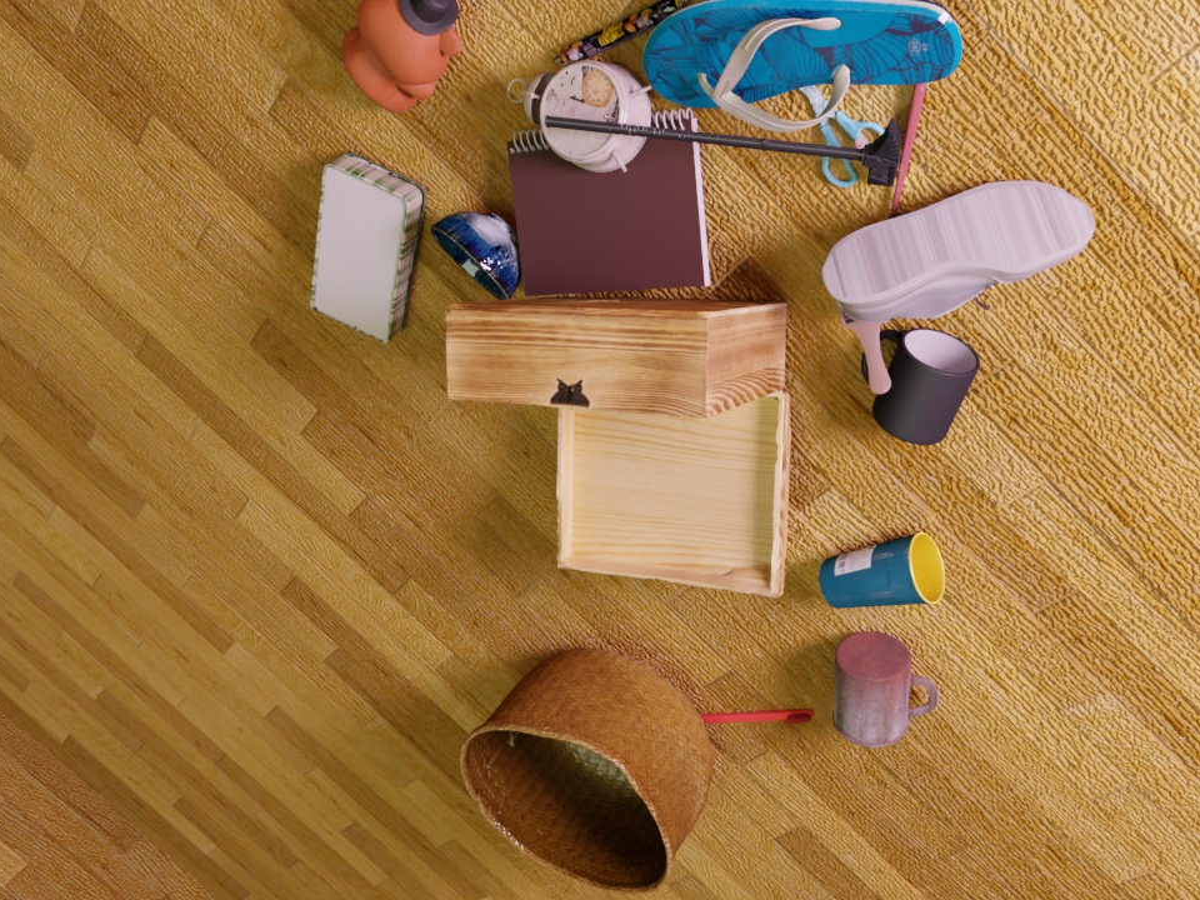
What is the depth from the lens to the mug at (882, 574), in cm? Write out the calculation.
Edges: (819, 576), (944, 569)
Real size parallel to the image plane ~ 13.9 cm
Size in the image = sqrt((944 - 819)**2 + (576 - 569)**2) = 125 px
Focal length ~ 1150 px
Depth = focal length * real size / size in the image = 1150 * 13.9 / 125 = 127.9 cm
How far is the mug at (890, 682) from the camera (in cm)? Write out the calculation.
Edges: (880, 632), (880, 747)
Real size parallel to the image plane ~ 13.5 cm
Size in the image = 747 - 632 = 115 px
Depth = focal length * real size / size in the image = 1150 * 13.5 / 115 = 135.0 cm
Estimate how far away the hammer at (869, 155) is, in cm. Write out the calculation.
Edges: (545, 126), (899, 131)
Real size parallel to the image plane ~ 32.0 cm
Size in the image = sqrt((899 - 545)**2 + (131 - 126)**2) = 354 px
Depth = focal length * real size / size in the image = 1150 * 32.0 / 354 = 104.0 cm
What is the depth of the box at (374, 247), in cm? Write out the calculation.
Edges: (377, 164), (352, 327)
Real size parallel to the image plane ~ 19.3 cm
Size in the image = sqrt((377 - 352)**2 + (327 - 164)**2) = 165 px
Depth = focal length * real size / size in the image = 1150 * 19.3 / 165 = 134.5 cm
